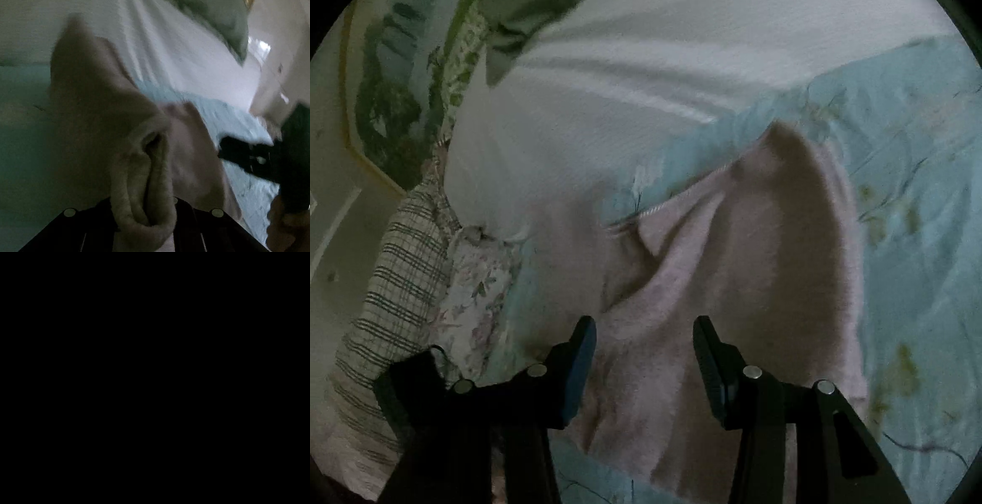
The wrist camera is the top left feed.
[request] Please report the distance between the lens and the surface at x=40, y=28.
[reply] Looks like 20.3 cm.
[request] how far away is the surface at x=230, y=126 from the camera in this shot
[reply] 46.2 cm, roughly.
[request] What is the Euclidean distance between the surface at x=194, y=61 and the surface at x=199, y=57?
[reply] Around 2.9 cm, point to point.
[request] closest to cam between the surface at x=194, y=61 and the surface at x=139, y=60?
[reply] The surface at x=139, y=60.
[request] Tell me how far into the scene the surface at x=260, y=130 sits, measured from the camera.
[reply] The camera is 60.6 cm from the surface at x=260, y=130.
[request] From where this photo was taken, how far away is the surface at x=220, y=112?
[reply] Estimated at 51.2 cm.
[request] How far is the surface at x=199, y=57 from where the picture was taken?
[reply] About 44.6 cm.
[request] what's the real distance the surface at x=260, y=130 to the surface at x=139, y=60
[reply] 64.2 cm
